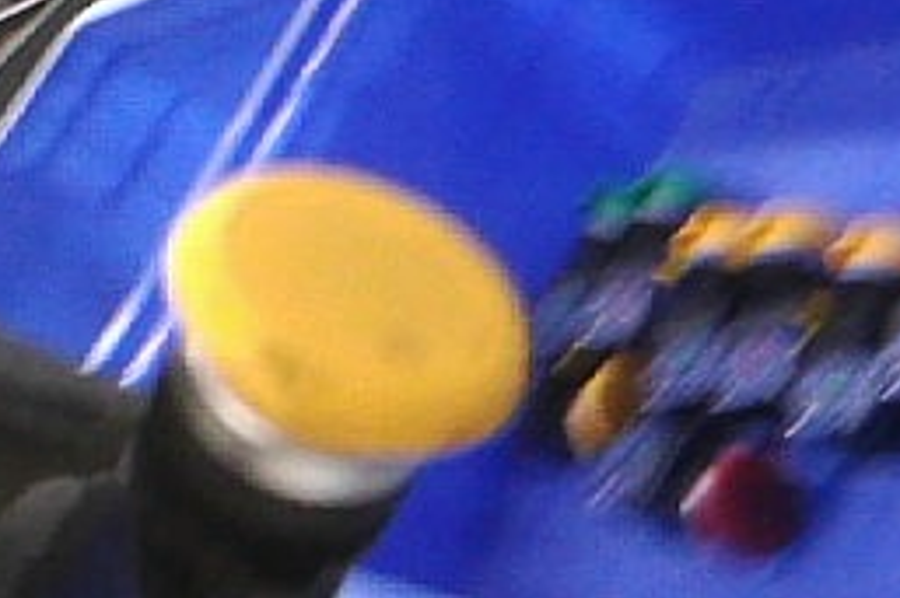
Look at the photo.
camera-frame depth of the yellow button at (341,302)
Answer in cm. around 16.5 cm
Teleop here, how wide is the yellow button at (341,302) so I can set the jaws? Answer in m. around 0.037 m
